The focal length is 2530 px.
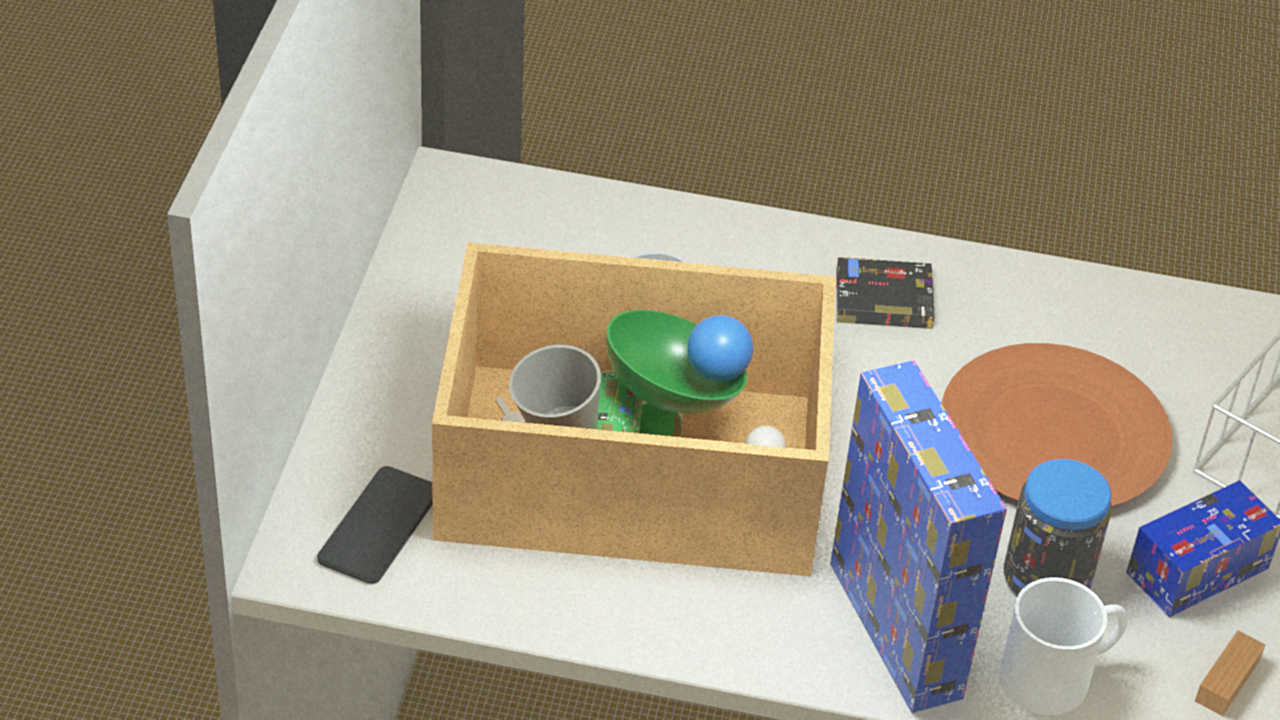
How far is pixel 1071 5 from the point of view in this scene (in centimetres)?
473.4

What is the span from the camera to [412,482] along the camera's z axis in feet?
8.474

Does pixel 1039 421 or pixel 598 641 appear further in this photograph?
pixel 1039 421

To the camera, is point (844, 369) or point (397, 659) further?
point (397, 659)

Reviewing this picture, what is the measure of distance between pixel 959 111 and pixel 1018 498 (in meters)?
1.994

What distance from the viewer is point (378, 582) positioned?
2.497 meters

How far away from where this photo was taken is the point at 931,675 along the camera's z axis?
2.382 meters

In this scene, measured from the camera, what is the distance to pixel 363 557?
98.76 inches

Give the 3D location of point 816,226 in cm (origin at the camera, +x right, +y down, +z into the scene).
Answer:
(20.3, -15.3, 290.7)

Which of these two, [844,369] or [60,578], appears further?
[60,578]

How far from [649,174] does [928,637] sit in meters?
2.089

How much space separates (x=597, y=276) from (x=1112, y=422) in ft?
1.891

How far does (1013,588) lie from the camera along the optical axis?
2522 mm

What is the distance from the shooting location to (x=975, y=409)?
2697mm

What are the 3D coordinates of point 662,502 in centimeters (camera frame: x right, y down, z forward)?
(2.2, 13.9, 247.2)

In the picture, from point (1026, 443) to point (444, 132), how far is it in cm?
120.5

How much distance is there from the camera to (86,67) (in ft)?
14.617
